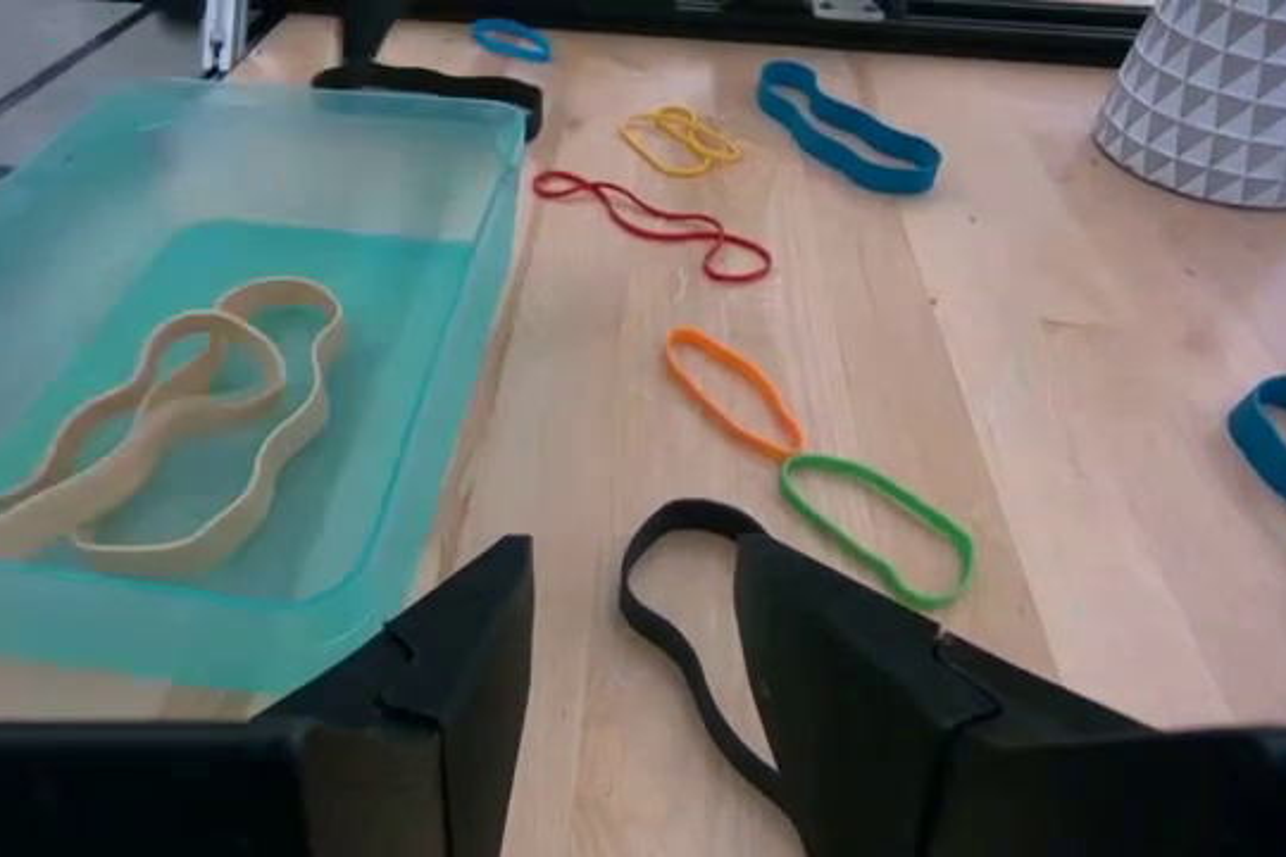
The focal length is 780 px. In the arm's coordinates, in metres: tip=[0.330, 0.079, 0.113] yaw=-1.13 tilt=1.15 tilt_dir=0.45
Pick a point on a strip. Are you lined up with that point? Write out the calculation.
Strip: pixel (556, 186)
Going straight down, the gripper lands at: (601, 846)
Offset right in the picture ~ -0.013 m
Offset up in the picture ~ 0.324 m
Picture right, in the arm's axes = (cos(yaw), sin(yaw)) = (cos(-1.13), sin(-1.13)) = (0.427, -0.904)
Picture up, in the arm's axes = (-sin(yaw), cos(yaw)) = (0.904, 0.427)
Move = offset right * picture right + offset up * picture up = -0.013 * (0.427, -0.904) + 0.324 * (0.904, 0.427) = (0.287, 0.150) m
Goal = tip + move = (0.330, 0.079) + (0.287, 0.150) = (0.617, 0.229) m
Length of the move = sqrt(0.287**2 + 0.150**2) = 0.324 m
Lined up (within 0.02 m)? 0.324 >= 0.02, so no
